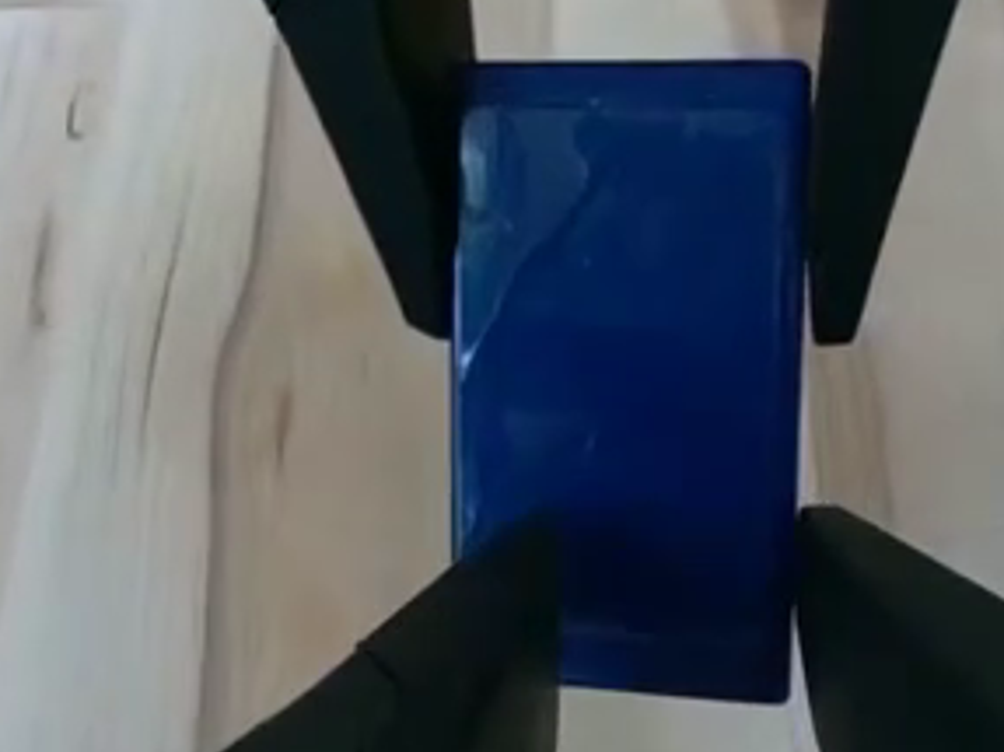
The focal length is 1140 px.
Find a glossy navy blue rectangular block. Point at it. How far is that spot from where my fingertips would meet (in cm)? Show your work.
Where the fingertips would meet: pixel (685, 548), depth ≈ 11.0 cm
Glossy navy blue rectangular block: pixel (627, 271), depth ≈ 10.5 cm
Ahead = object depth − fingertip depth = 10.5 − 11.0 = -0.5 cm
Right of the fingertips ≈ -0.6 cm
Down from the fingertips ≈ -2.6 cm
Straight-line distance = √(ahead² + right² + down²) = √((-0.5)² + (-0.6)² + (-2.6)²) = 2.7 cm
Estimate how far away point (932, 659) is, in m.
0.07
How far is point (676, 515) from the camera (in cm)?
10.6
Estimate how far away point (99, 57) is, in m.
0.23
